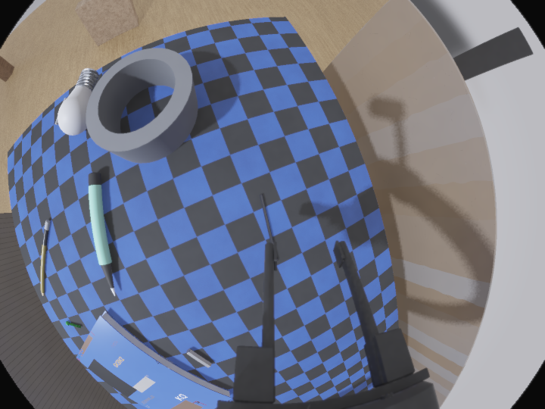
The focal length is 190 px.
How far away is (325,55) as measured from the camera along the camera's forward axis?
1076 mm

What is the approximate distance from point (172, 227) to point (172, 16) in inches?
64.65

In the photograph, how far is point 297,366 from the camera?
20.1cm

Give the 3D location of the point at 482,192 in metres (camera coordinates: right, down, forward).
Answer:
(0.360, -0.020, 0.193)

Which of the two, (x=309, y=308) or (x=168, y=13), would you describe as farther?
(x=168, y=13)

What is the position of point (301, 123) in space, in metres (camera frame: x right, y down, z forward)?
(0.032, -0.089, 0.201)

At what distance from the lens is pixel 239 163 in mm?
185

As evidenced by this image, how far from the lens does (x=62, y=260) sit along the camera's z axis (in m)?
0.129

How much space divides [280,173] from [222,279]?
12.1 cm

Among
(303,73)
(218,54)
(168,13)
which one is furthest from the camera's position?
(168,13)

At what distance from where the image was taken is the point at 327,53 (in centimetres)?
108.0

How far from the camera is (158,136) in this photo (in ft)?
0.404

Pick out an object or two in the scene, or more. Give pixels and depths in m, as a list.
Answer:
- book [144,370]: 0.139 m
- bulb [80,105]: 0.108 m
- marker [99,226]: 0.137 m

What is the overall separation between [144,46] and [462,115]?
1.562 ft

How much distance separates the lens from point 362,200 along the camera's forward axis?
0.221 metres

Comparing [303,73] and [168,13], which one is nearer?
[303,73]

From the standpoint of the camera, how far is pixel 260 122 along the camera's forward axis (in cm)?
19.0

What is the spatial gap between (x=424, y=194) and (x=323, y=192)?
29.7 centimetres
